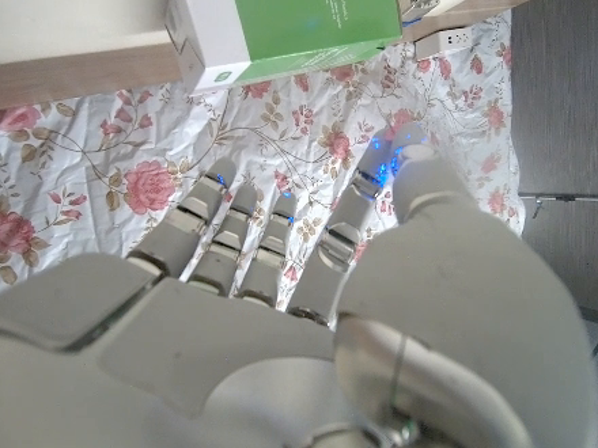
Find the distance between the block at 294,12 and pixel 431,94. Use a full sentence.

The vector from the block at 294,12 to pixel 431,94 has a length of 71.9 cm.

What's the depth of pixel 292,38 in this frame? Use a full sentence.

The picture puts pixel 292,38 at a depth of 23.8 cm.

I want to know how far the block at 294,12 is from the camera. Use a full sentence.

The block at 294,12 appears at a camera distance of 23.7 cm.

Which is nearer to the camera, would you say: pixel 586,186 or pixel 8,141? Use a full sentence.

For pixel 586,186 versus pixel 8,141, closer to the camera is pixel 8,141.

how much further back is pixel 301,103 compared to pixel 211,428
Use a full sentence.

The range offset of pixel 301,103 beyond pixel 211,428 is 57.2 cm.

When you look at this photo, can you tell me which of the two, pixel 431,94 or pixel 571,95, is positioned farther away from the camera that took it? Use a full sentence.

Between pixel 431,94 and pixel 571,95, the object deeper in the scene is pixel 571,95.

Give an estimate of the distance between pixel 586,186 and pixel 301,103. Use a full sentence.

The straight-line distance between pixel 586,186 and pixel 301,103 is 204.2 cm.

